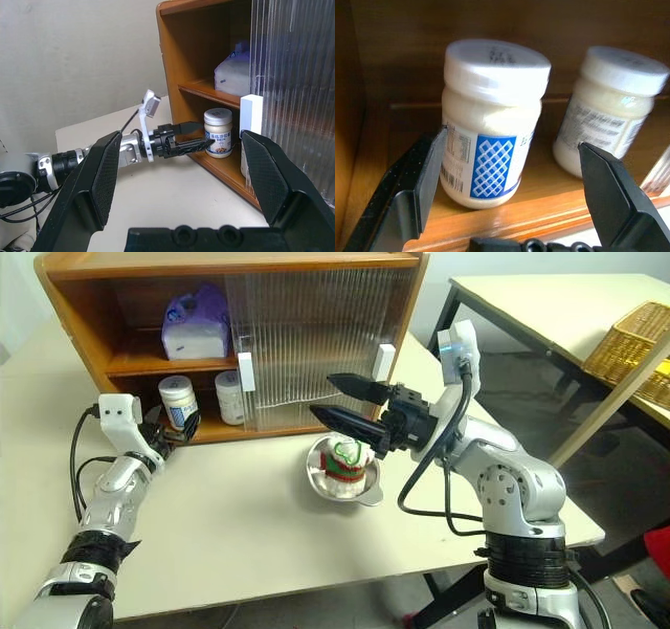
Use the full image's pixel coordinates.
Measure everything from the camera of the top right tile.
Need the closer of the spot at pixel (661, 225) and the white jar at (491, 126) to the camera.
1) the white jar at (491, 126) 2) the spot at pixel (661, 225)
2)
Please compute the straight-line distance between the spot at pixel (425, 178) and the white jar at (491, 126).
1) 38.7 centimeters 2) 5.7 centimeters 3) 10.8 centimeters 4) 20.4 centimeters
2)
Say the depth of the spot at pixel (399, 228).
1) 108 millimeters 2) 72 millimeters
2)
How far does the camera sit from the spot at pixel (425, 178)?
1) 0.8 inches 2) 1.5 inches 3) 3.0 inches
3)
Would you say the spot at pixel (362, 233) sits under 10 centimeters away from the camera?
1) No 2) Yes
2)
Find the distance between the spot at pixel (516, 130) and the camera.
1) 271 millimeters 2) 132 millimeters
2)
